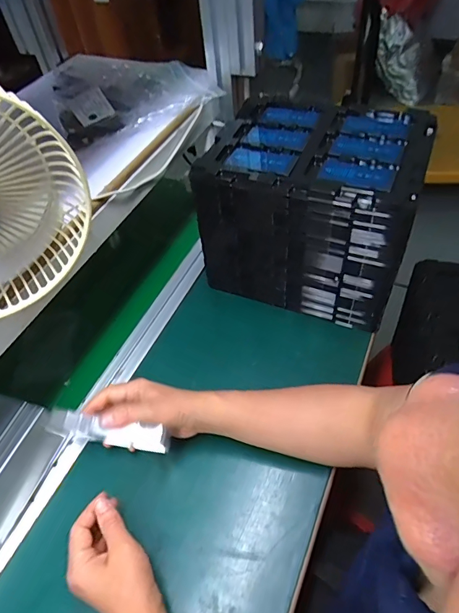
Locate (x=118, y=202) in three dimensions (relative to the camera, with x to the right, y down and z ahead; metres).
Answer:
(-0.139, -0.130, 0.524)

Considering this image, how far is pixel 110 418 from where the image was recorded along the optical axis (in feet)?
1.451

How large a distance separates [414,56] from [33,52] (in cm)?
224.7

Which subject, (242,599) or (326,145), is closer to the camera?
(242,599)

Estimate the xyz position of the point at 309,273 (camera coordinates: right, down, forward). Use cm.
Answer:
(11.1, -4.6, 57.6)

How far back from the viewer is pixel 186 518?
47.5cm

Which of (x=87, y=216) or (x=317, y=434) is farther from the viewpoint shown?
(x=317, y=434)

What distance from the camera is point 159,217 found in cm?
101.9

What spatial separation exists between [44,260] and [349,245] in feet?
1.132

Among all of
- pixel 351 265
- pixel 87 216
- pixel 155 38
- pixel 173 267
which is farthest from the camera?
pixel 155 38

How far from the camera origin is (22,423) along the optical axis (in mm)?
490

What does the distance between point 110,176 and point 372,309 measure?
414mm

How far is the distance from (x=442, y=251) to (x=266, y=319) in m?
1.168

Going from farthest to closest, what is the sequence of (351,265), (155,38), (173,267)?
(155,38), (173,267), (351,265)

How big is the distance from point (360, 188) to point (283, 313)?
0.784ft

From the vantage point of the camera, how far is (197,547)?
456 millimetres

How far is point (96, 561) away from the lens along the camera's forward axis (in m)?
0.390

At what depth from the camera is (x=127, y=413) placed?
1.464 feet

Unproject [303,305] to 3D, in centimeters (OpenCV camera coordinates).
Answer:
(11.2, -0.1, 63.4)

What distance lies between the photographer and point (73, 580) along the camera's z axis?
381 millimetres

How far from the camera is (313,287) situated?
59.3cm

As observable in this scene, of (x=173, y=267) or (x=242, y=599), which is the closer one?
(x=242, y=599)

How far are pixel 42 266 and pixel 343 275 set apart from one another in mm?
364
